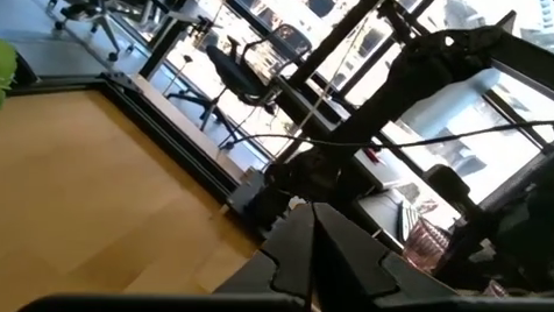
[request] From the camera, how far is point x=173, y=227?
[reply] 52.4cm
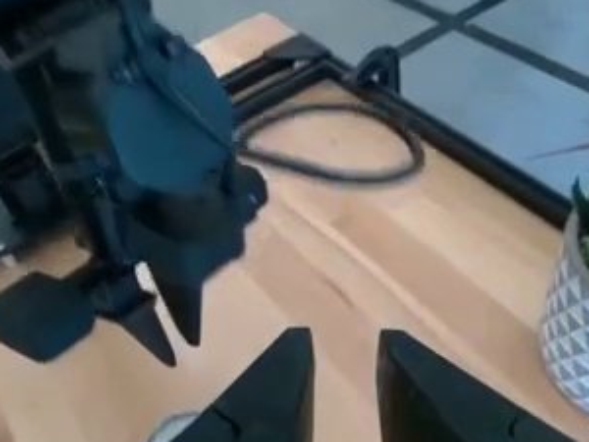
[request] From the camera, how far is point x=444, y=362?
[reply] 8.9cm
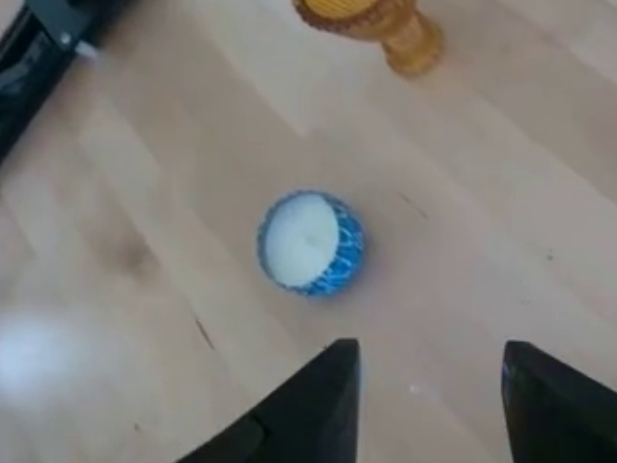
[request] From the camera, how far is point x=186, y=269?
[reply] 43.9cm
